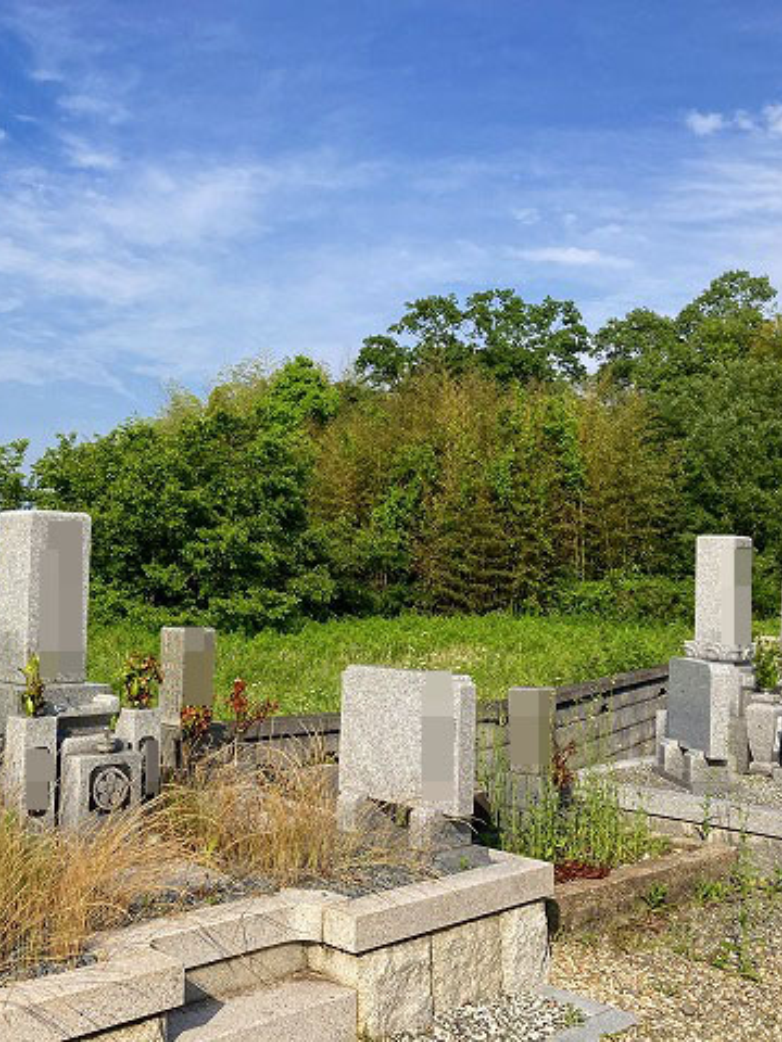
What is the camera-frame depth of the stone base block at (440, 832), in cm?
600.4
